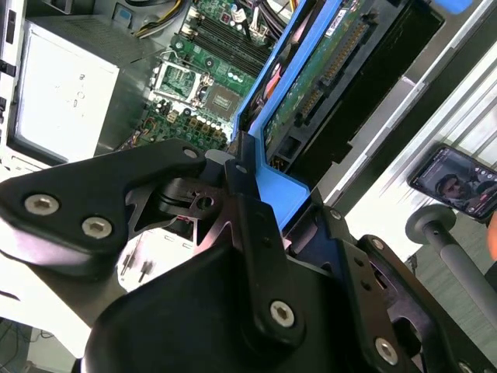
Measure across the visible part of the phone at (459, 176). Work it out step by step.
Real size ~ 8.1 cm
Edges: (446, 203), (470, 157)
Size in pixels = sqrt((470 - 446)**2 + (203 - 157)**2) = 52 px
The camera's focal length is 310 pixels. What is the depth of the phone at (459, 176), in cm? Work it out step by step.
Depth = focal length * real size / size in pixels = 310 * 8.1 / 52 = 48.3 cm
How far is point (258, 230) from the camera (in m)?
0.084
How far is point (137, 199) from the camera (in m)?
0.091
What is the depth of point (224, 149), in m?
0.459
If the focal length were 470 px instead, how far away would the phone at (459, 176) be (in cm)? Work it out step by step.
Depth = focal length * real size / size in pixels = 470 * 8.1 / 52 = 73.2 cm
